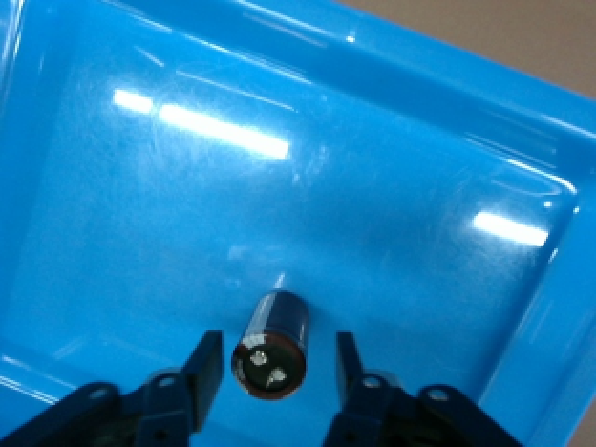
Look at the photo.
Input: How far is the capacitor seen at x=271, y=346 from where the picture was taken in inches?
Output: 5.4 in
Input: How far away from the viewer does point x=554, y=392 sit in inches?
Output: 6.5 in
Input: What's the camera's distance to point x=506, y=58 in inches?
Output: 6.4 in
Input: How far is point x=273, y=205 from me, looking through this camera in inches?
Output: 7.1 in
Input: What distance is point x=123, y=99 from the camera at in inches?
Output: 6.9 in
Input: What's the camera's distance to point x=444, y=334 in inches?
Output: 7.3 in
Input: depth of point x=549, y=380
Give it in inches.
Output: 6.6 in
